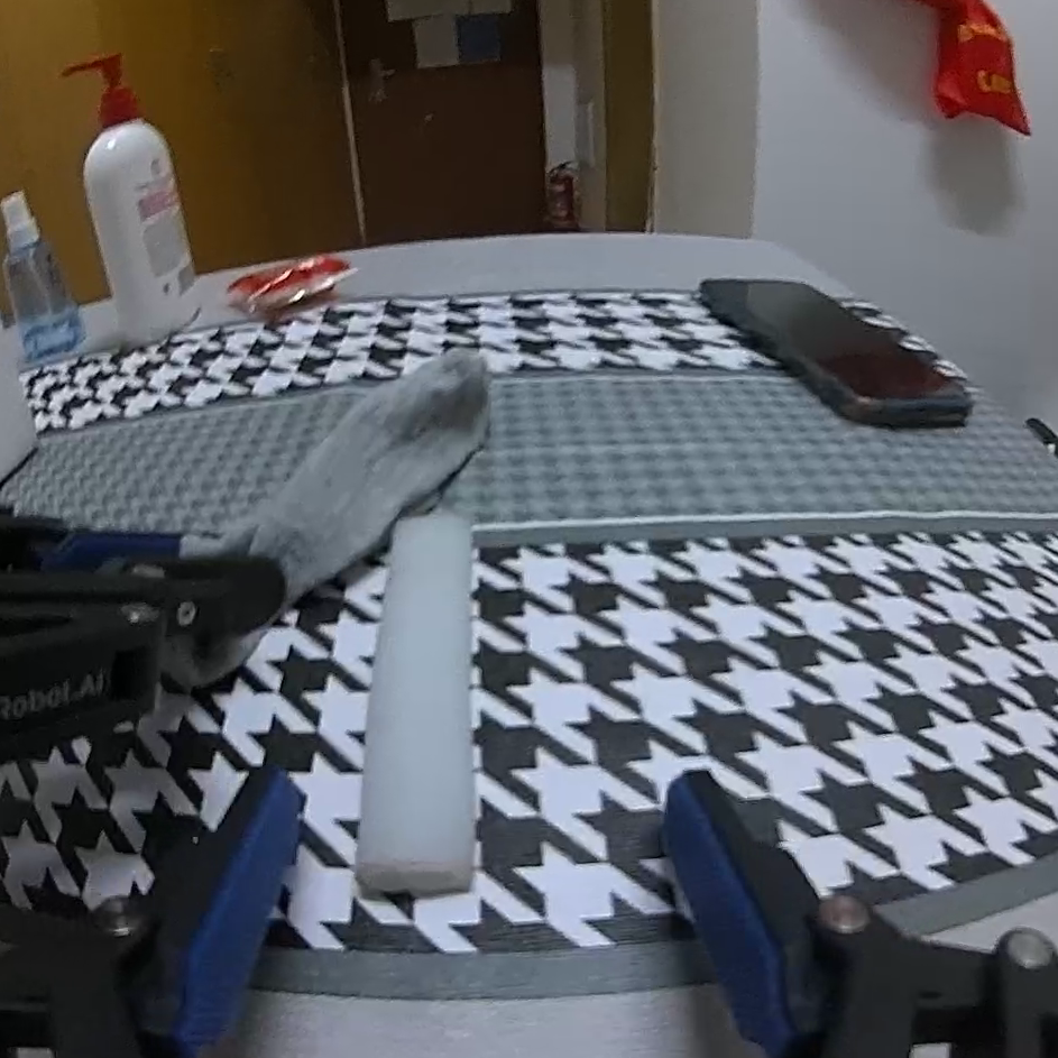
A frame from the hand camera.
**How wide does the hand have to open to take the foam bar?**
2.3 centimetres

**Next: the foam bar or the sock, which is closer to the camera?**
the foam bar

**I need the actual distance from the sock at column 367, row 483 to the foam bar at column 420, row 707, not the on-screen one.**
8.7 centimetres

